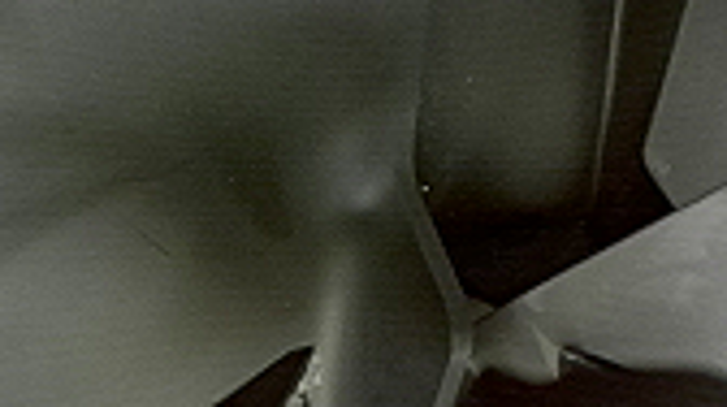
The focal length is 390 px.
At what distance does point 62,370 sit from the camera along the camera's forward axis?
0.12m

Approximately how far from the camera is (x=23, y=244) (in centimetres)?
10.7

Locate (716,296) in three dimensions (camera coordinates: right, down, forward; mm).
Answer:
(105, 24, 113)

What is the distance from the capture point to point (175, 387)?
0.14 meters

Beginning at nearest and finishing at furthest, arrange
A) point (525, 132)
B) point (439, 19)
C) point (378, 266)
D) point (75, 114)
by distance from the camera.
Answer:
point (75, 114), point (378, 266), point (439, 19), point (525, 132)

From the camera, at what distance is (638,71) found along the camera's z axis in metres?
0.25

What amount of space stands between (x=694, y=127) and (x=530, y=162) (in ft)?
0.45

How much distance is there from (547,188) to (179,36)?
9.08 inches

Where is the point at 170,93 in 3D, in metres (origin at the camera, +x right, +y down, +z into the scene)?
(-0.055, -0.036, 0.114)

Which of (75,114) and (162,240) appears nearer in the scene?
(75,114)

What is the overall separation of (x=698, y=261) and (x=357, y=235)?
109 millimetres

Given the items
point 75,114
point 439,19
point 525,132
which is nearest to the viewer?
point 75,114

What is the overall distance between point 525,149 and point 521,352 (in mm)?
134

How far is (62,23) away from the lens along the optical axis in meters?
0.10

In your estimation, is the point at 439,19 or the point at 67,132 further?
the point at 439,19

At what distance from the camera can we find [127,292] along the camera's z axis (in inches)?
4.90

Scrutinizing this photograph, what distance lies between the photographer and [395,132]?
0.504ft

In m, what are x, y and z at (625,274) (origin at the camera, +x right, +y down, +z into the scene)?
(0.086, 0.019, 0.124)

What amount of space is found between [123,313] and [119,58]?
7.8 centimetres

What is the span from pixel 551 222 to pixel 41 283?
0.27m

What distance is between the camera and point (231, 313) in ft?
0.47

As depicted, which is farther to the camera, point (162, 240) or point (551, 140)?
point (551, 140)

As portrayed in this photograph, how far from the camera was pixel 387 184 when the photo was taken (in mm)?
156
